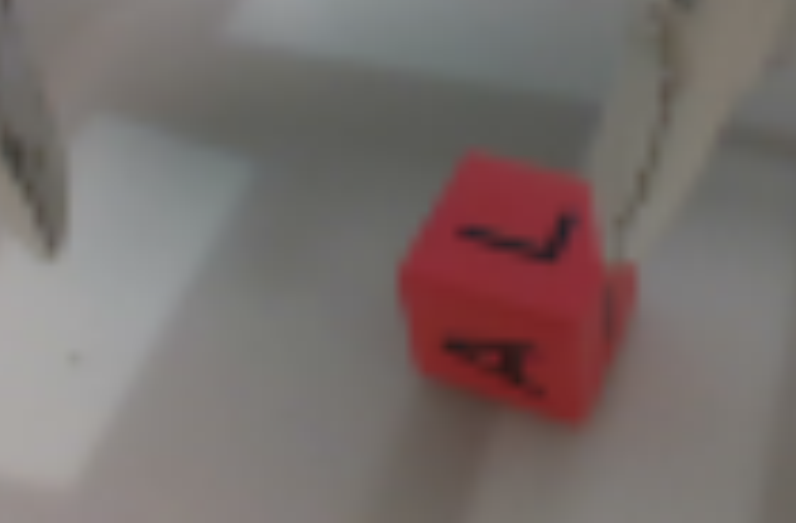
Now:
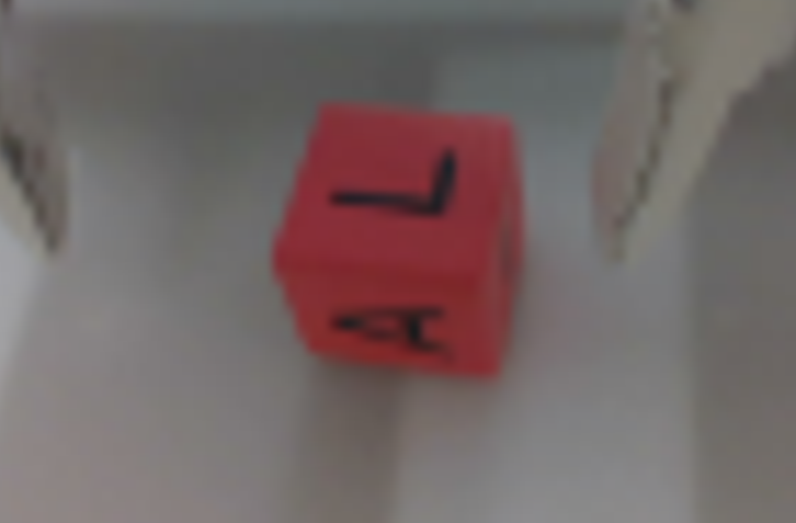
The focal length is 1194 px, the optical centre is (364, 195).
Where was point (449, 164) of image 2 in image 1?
[567, 222]
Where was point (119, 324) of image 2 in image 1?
[259, 321]
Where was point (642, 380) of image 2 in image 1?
[721, 454]
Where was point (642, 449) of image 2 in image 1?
[709, 515]
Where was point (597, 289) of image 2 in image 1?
[693, 365]
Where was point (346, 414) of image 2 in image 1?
[442, 434]
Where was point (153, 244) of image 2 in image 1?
[300, 259]
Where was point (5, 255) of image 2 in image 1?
[174, 248]
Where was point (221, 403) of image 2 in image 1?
[334, 405]
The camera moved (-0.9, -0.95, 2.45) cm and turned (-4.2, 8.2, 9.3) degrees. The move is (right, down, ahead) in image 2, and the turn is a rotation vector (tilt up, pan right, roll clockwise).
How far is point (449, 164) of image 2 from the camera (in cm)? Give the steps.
Same point in image 1: (567, 222)
Lens distortion: small
Without the rotation = (567, 222) rotated by (4.2, -8.2, -9.3) degrees = (390, 116)
Shift in x = 390 - 449 = -59 px
Pixels from centre = 390 - 364 = 26 px
Depth = (focal length * move right - pixels from centre * move ahead) / shift = (1194 * (-0.9) - 26 * 2.45) / (-59) = (-1074.6 - 63.7) / (-59) = -1138.3 / (-59) = 19.3 cm
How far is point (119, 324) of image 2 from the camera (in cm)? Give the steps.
Same point in image 1: (259, 321)
Lens distortion: small
Without the rotation = (259, 321) rotated by (4.2, -8.2, -9.3) degrees = (100, 265)
Shift in y = 265 - 324 = -59 px
Pixels from centre = 265 - 195 = 70 px
Depth = (focal length * move down - pixels from centre * move ahead) / shift = (1194 * (-0.95) - 70 * 2.45) / (-59) = (-1134.3 - 171.5) / (-59) = -1305.8 / (-59) = 22.1 cm
